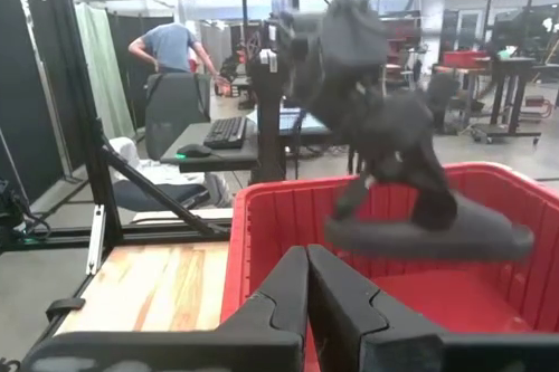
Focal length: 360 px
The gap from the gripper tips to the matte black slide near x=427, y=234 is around 33.0 cm.
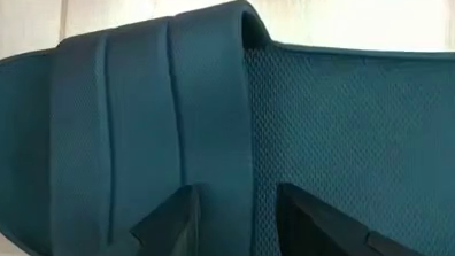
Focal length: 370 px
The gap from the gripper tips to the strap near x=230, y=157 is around 1.5 cm.
